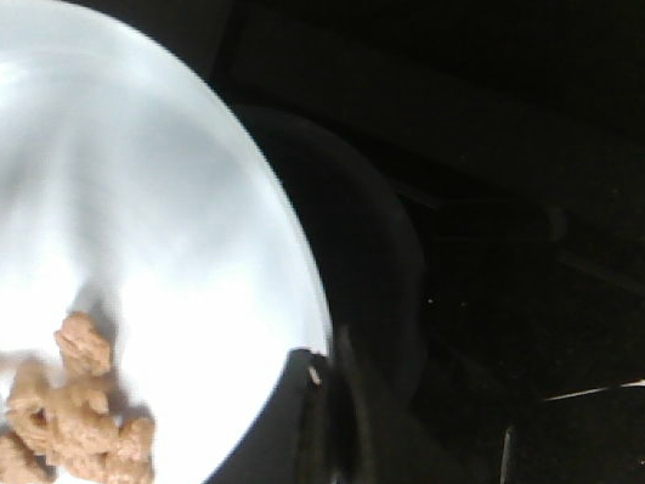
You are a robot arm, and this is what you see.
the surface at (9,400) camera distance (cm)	16.0
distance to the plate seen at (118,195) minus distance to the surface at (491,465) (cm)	-2.8
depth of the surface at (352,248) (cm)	18.8
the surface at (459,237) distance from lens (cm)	18.2
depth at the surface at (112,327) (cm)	15.9
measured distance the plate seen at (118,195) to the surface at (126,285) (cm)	2.4
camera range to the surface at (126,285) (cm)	15.8
